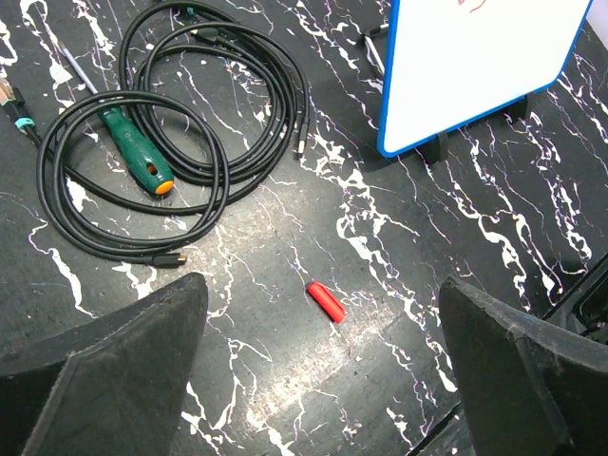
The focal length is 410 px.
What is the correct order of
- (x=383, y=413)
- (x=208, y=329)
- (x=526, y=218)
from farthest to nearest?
(x=526, y=218) → (x=383, y=413) → (x=208, y=329)

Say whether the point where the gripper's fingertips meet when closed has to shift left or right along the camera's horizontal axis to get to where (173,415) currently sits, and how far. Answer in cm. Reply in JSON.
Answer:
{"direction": "left", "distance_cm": 4.4}

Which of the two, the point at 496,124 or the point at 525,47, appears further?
the point at 496,124

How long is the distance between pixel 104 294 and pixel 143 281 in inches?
1.18

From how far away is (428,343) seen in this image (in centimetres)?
39.6

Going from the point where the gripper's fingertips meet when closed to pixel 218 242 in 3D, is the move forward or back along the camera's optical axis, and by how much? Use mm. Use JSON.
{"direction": "forward", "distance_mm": 214}

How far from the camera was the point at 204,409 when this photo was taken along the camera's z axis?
1.078 ft

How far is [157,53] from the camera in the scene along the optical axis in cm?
37.5

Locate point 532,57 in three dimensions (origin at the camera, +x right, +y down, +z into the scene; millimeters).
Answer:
(253, -189, 439)

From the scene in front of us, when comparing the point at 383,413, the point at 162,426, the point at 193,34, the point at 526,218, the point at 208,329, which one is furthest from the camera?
the point at 526,218

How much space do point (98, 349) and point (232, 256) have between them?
0.924 ft

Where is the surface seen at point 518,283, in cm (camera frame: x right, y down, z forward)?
(23.9, 6.2, 44.3)

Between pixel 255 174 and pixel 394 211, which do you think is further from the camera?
pixel 394 211

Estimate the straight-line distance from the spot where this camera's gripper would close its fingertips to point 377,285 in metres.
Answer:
0.26

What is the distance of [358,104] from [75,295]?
319mm

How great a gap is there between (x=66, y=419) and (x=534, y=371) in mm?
87

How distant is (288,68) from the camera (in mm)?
420

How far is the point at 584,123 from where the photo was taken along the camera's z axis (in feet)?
1.76

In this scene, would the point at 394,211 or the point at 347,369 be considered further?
the point at 394,211

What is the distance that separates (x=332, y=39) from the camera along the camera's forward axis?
1.474 feet

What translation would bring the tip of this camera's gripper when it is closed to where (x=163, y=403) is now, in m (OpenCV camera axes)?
(-0.044, 0.028, -0.037)

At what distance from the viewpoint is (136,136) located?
0.34 m

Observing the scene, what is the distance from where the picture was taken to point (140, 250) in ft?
1.10

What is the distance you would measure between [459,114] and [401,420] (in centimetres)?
31.0

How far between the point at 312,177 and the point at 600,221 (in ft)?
1.27

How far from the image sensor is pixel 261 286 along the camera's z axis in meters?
0.36

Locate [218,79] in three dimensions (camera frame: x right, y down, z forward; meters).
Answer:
(-0.082, -0.143, 0.400)
